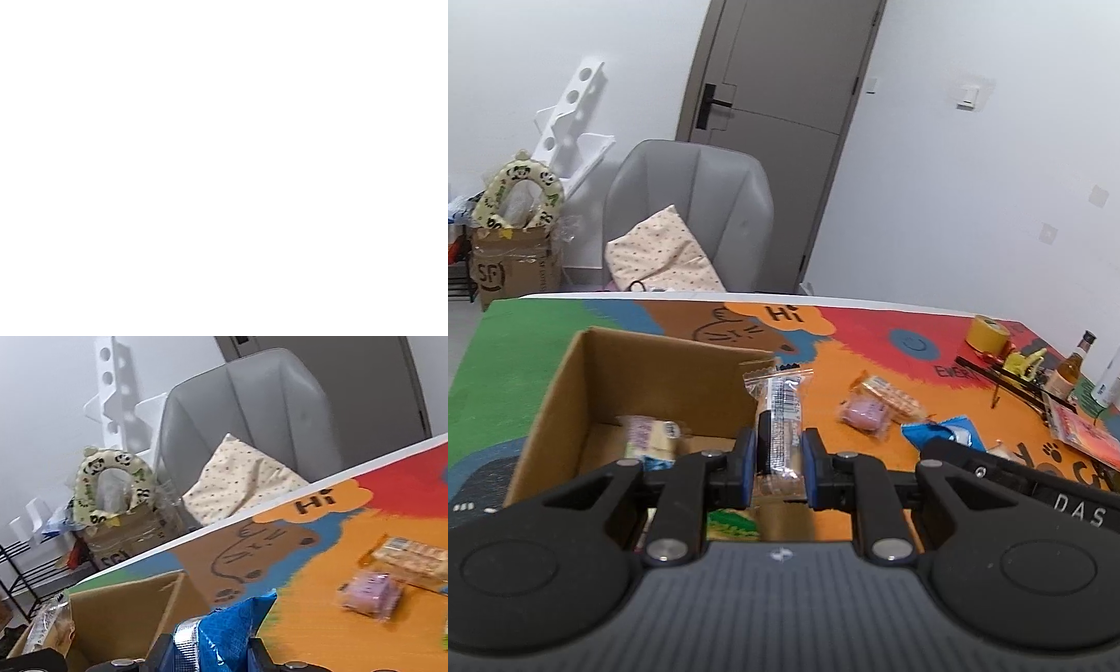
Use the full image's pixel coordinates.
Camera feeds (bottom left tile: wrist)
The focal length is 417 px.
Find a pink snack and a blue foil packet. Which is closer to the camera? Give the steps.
Pink snack: at (371, 593), depth ≈ 31.6 cm
Blue foil packet: at (220, 650), depth ≈ 12.8 cm
Depths: 12.8 < 31.6
Answer: blue foil packet
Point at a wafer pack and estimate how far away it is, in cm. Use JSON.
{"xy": [419, 557], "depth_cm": 32.7}
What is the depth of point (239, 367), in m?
1.086
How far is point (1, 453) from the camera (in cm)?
200.1
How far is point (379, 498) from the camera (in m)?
0.480
